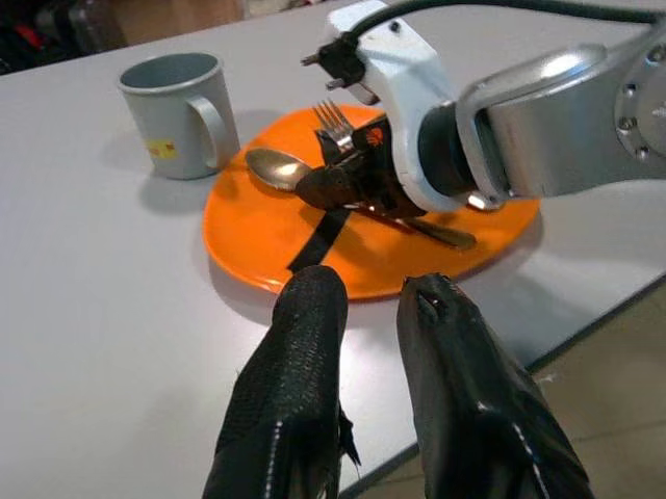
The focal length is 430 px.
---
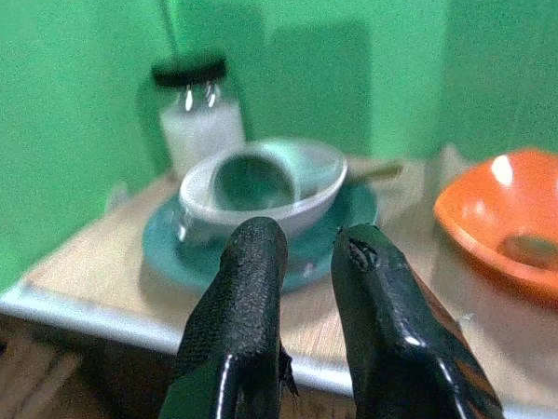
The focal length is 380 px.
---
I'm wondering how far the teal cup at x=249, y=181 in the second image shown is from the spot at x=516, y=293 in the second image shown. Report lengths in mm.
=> My estimate is 232 millimetres.
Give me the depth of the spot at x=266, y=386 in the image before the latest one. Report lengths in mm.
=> The spot at x=266, y=386 in the image before the latest one sits about 62 millimetres away.
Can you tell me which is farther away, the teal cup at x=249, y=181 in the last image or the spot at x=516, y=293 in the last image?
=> It would be the teal cup at x=249, y=181 in the last image.
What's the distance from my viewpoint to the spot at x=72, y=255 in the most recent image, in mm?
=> The depth is 400 millimetres.
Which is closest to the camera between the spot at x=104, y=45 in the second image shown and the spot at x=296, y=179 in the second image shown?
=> Pretty sure it's the spot at x=296, y=179 in the second image shown.
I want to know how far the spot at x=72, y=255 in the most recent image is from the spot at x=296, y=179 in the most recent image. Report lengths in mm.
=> Looks like 261 millimetres.
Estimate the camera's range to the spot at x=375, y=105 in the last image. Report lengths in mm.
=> About 463 millimetres from the camera.
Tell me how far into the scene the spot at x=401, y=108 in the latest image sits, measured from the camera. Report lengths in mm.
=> I'd estimate 454 millimetres.
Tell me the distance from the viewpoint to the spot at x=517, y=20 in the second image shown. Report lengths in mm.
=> Around 378 millimetres.
